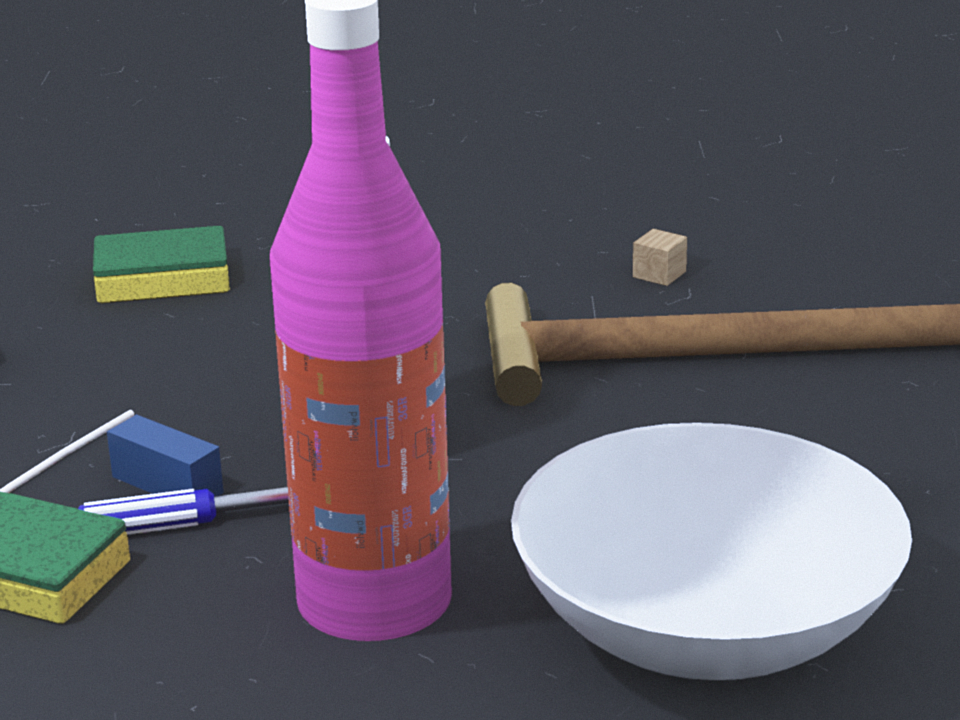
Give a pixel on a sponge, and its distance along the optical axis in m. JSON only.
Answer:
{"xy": [160, 264], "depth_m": 1.225}

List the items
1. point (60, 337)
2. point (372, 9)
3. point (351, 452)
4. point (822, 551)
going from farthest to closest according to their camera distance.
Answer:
point (60, 337) → point (822, 551) → point (351, 452) → point (372, 9)

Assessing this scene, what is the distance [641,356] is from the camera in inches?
44.96

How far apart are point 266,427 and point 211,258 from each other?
18.7 cm

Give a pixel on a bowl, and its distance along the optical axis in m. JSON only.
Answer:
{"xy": [710, 546], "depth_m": 0.952}

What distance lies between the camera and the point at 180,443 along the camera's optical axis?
101.3 centimetres

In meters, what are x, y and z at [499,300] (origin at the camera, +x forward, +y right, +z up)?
(1.167, 0.012, 0.037)

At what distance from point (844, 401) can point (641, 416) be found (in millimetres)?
119

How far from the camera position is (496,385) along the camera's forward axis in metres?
1.094

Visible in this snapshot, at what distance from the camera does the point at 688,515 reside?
0.959m

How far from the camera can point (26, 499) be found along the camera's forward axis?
3.190 feet

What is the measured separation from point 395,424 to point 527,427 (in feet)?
0.777

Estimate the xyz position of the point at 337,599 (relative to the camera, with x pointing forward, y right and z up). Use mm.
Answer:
(894, -67, -113)

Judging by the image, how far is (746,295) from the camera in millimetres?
1224

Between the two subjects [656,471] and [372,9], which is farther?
[656,471]

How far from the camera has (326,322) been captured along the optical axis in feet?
2.706

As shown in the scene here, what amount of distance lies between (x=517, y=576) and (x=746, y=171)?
21.83 inches

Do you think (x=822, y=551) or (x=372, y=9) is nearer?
(x=372, y=9)

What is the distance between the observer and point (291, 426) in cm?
86.7
